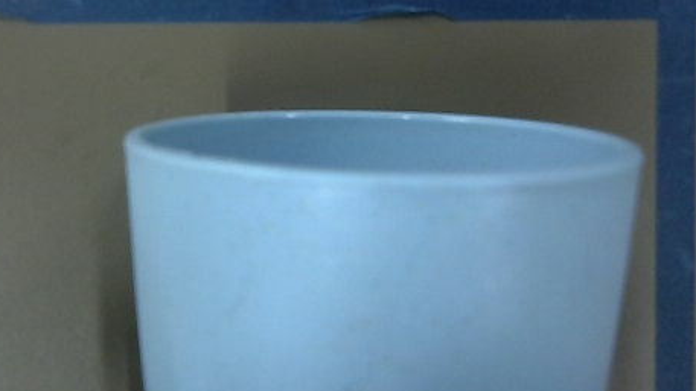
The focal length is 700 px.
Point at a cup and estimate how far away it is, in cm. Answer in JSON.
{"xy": [381, 294], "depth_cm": 8.9}
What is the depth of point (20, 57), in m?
0.146
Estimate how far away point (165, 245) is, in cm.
10.2
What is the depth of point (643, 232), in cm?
16.4
